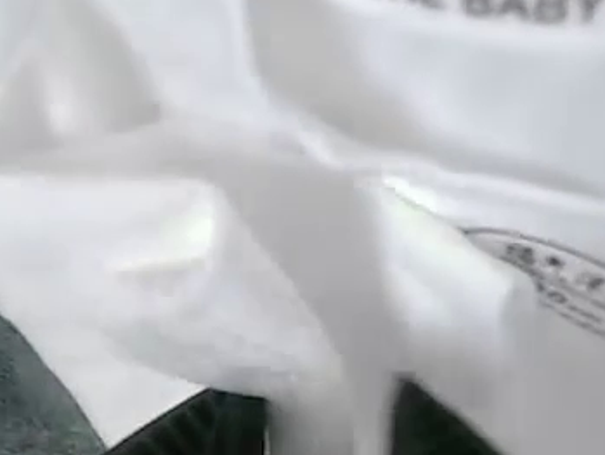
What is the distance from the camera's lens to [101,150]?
0.364ft

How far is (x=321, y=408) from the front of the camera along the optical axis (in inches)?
5.18

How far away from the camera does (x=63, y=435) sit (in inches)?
5.75

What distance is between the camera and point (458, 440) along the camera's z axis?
111mm

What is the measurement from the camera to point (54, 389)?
0.460ft

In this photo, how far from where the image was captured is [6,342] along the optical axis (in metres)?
0.14

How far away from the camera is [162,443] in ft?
0.36

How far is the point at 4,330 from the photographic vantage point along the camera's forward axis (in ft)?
0.44

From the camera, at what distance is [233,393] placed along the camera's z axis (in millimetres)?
125
